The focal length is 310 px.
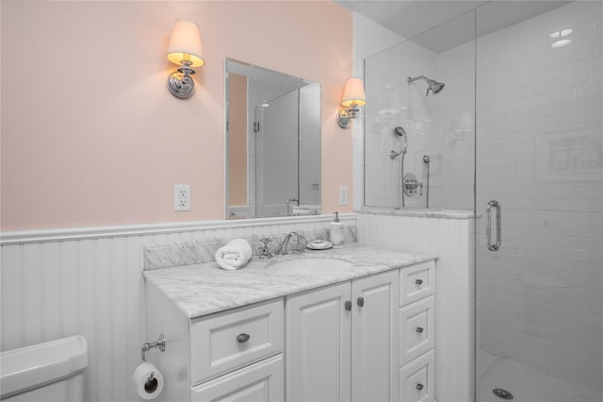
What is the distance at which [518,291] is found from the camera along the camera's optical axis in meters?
1.89

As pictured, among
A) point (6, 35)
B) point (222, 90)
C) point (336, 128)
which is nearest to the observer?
point (6, 35)

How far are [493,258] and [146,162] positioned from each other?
6.19 feet

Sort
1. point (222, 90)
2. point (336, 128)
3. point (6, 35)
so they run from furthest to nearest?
1. point (336, 128)
2. point (222, 90)
3. point (6, 35)

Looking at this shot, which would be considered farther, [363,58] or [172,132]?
[363,58]

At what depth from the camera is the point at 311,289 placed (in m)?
1.19

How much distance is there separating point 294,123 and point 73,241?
126 cm

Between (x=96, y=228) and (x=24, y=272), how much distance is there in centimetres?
26

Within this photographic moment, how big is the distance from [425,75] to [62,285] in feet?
8.17

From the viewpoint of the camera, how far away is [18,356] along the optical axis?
40.9 inches

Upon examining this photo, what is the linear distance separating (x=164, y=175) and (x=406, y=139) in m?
1.64

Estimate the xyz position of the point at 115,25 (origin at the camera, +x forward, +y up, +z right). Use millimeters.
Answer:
(1320, 739, -787)

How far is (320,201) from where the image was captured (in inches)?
80.5

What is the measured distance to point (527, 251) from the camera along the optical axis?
1.87m

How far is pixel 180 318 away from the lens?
3.18ft

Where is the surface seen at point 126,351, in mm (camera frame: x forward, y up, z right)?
(1337, -644, -748)

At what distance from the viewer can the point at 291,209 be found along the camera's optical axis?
189cm

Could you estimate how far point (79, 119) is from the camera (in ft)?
4.09

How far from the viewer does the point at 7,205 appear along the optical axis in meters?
1.12

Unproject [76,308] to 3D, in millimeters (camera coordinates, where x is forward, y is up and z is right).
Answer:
(1230, -421, -886)

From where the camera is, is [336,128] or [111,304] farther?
[336,128]

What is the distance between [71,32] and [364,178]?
1.80 m
